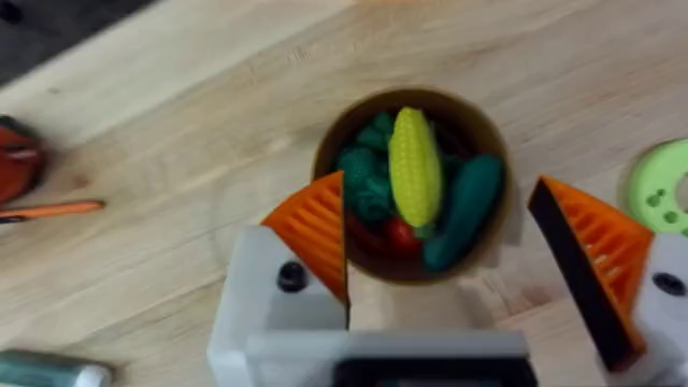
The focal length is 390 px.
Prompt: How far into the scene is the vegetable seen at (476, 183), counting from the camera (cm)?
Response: 26.2 cm.

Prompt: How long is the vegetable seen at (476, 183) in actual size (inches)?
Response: 3.4 in.

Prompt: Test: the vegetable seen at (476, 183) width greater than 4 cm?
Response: No.

